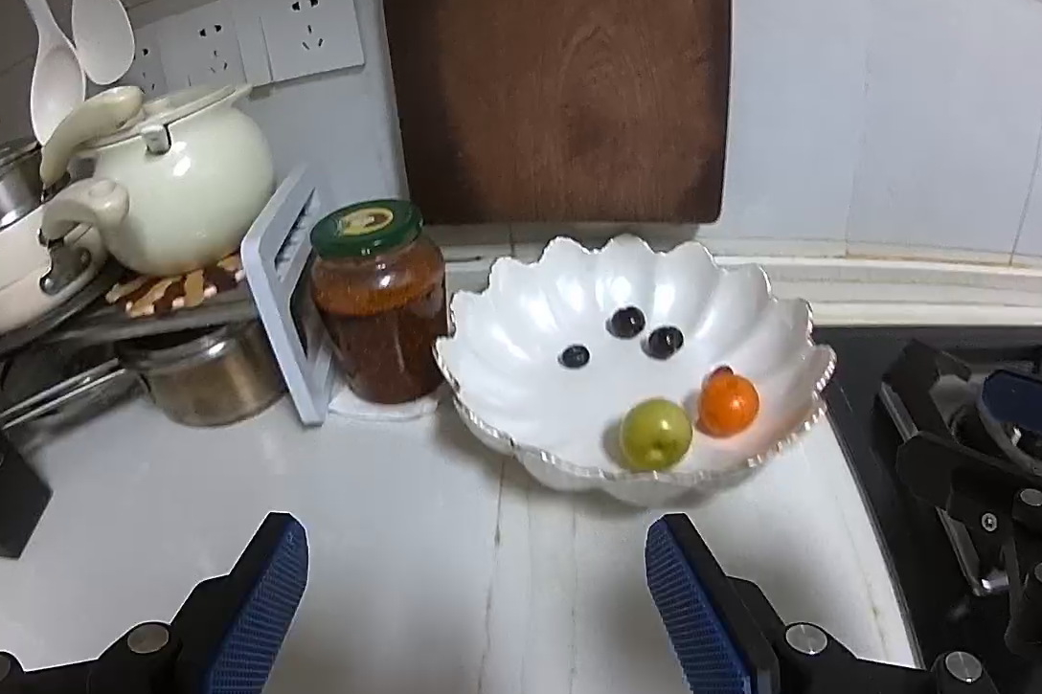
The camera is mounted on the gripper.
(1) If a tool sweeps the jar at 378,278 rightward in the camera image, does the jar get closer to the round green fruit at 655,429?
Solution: yes
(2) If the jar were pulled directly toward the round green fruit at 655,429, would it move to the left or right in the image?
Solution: right
